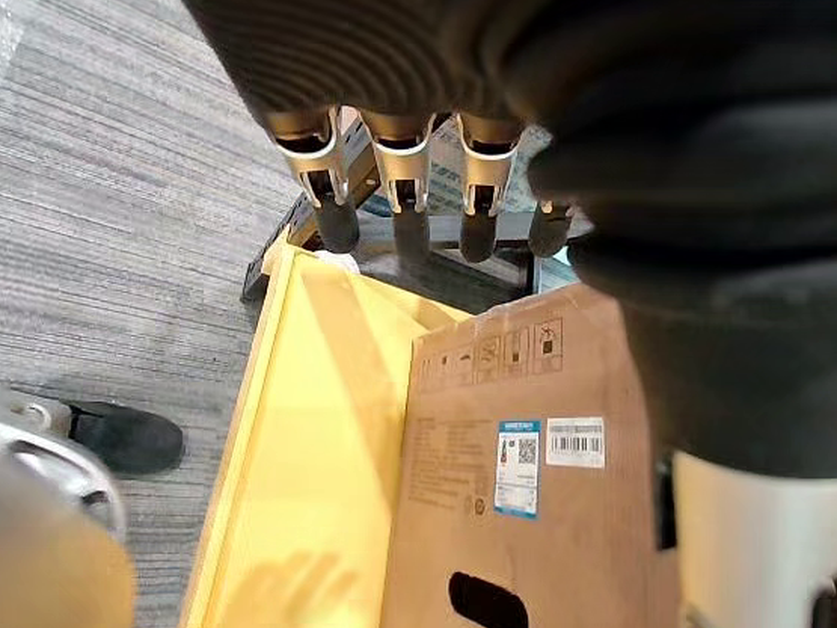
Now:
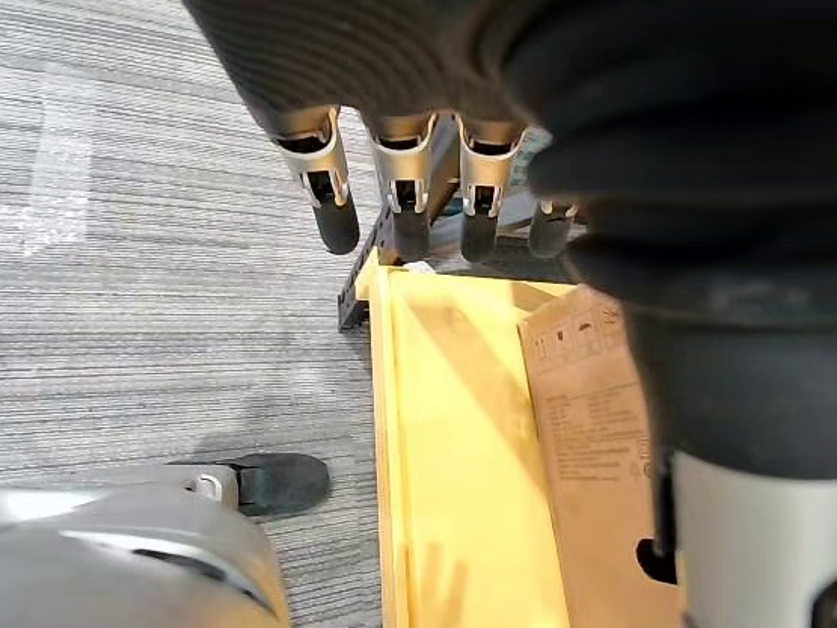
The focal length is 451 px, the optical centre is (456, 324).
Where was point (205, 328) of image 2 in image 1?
[89, 257]
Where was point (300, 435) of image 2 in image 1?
[164, 396]
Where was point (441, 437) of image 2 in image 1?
[297, 430]
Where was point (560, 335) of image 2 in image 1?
[444, 360]
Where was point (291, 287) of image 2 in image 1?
[201, 241]
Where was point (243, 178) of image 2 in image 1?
[181, 116]
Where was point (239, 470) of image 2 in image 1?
[77, 413]
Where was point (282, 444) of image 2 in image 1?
[140, 400]
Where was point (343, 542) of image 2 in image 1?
[178, 518]
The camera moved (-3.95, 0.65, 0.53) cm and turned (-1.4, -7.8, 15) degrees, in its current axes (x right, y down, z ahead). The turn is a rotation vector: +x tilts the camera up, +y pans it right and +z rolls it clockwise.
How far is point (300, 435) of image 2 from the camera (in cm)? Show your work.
Same point in image 1: (164, 396)
Lens distortion: small
Corrected for the turn = (164, 396) rotated by (1.4, 7.8, -15) degrees = (269, 440)
Shift in x = 269 - 300 = -31 px
Pixels from centre = 269 - 456 = -187 px
Depth = (focal length · move right - pixels from centre · move ahead) / shift = (451 · (-3.95) - (-187) · 0.53) / (-31) = (-1781.45 - (-99.11)) / (-31) = -1682.34 / (-31) = 54.3 cm
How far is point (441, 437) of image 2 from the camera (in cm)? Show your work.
Same point in image 1: (297, 430)
Lens distortion: small
Corrected for the turn = (297, 430) rotated by (1.4, 7.8, -15) degrees = (393, 443)
Shift in x = 393 - 441 = -48 px
Pixels from centre = 393 - 456 = -63 px
Depth = (focal length · move right - pixels from centre · move ahead) / shift = (451 · (-3.95) - (-63) · 0.53) / (-48) = (-1781.45 - (-33.39)) / (-48) = -1748.06 / (-48) = 36.4 cm
